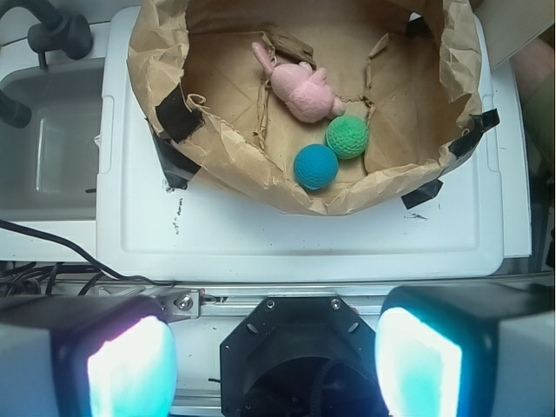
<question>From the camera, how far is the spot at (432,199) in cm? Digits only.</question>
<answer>27.9</answer>
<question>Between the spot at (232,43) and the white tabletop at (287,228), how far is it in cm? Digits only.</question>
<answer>19.8</answer>
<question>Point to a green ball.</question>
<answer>(347,138)</answer>
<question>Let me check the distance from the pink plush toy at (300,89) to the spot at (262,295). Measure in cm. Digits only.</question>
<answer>19.6</answer>
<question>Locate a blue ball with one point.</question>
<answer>(314,168)</answer>
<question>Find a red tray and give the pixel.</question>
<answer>not found</answer>
